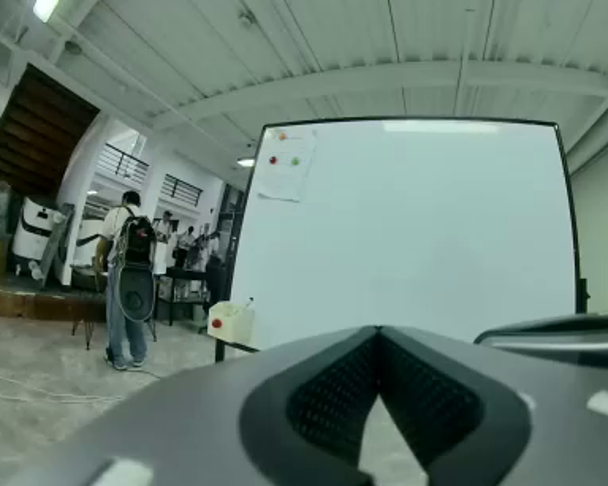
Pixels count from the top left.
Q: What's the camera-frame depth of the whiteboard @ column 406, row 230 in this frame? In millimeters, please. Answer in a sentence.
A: In this image, the depth of the whiteboard @ column 406, row 230 is roughly 634 mm.
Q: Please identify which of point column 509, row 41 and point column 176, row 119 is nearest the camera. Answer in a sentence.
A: Out of point column 509, row 41 and point column 176, row 119, closest to the camera is point column 509, row 41.
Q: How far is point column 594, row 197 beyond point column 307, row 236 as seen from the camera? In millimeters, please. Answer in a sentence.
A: The depth of point column 594, row 197 exceeds that of point column 307, row 236 by 682 mm.
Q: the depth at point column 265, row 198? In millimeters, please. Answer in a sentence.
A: The camera is separated from point column 265, row 198 by 877 mm.
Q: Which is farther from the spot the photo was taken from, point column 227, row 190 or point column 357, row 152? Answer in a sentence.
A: Between point column 357, row 152 and point column 227, row 190, the one that lies farther from the camera is point column 227, row 190.
